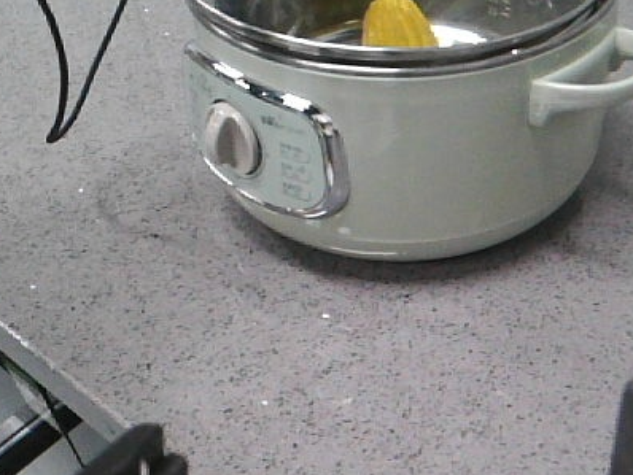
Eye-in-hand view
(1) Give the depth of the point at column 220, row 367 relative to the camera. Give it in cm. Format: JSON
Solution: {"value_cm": 40.6}
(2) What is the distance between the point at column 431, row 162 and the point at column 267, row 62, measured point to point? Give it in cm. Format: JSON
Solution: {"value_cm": 9.1}
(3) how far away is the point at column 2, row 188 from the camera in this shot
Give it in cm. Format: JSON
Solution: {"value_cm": 53.3}
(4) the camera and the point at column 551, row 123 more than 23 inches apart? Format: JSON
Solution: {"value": false}
